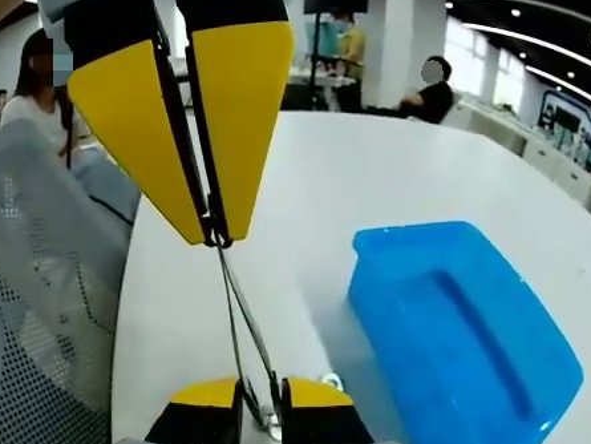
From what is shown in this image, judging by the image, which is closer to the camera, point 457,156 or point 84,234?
point 84,234

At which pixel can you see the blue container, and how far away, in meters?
(462, 346), 0.168 meters

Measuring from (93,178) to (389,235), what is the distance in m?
0.831

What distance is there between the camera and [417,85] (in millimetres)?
3296

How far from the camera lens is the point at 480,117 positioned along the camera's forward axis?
2.309 meters

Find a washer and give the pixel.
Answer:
[332, 383]

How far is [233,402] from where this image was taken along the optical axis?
74 mm

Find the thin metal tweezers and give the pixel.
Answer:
[239,301]

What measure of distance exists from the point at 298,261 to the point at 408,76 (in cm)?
389.3

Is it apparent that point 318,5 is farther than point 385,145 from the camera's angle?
Yes

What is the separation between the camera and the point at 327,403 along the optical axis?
7.8 centimetres

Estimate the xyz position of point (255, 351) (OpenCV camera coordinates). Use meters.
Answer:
(-0.023, 0.080, 0.158)

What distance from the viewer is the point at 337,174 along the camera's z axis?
382mm

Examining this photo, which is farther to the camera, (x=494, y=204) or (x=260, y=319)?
(x=494, y=204)

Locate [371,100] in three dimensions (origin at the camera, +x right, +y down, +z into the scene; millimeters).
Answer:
(1273, -1979, 4177)

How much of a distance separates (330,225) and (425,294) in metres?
0.115

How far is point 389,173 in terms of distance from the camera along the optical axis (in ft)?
1.345

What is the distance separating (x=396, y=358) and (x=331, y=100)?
2.264 metres

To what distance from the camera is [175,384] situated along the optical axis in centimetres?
13.1

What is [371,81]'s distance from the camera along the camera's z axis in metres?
4.006
